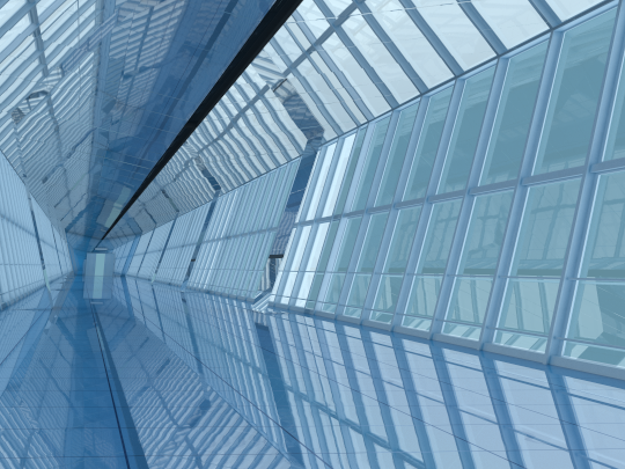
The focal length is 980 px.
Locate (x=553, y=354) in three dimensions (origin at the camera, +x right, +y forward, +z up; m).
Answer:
(2.75, 11.96, -1.30)

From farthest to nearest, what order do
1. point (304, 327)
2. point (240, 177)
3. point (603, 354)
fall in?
point (240, 177) → point (603, 354) → point (304, 327)

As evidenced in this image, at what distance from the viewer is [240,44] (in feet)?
38.7

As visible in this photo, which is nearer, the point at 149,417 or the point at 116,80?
the point at 149,417

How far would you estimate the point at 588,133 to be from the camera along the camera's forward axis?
37271mm

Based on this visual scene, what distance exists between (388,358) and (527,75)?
90.7 feet

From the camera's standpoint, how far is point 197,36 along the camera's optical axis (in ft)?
38.9

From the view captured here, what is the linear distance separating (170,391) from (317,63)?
6.52 metres

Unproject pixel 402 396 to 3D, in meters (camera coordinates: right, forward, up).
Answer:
(0.72, 8.54, -1.24)

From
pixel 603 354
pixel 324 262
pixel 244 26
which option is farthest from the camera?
pixel 324 262

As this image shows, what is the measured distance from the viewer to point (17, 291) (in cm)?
2270

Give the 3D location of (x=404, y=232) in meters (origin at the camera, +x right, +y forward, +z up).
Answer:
(3.23, 35.67, 0.15)

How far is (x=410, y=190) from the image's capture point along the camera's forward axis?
3648 centimetres

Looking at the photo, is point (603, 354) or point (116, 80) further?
point (603, 354)

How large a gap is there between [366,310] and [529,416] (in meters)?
12.2

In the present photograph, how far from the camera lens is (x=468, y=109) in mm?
37189

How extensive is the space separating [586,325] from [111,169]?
16788mm

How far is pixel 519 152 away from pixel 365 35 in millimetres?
24604

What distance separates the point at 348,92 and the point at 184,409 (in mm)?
10962

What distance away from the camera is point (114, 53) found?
13871 millimetres

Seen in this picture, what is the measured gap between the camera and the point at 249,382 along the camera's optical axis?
366 inches

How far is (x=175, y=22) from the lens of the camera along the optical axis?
37.5ft

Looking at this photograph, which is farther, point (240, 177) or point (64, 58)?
point (240, 177)
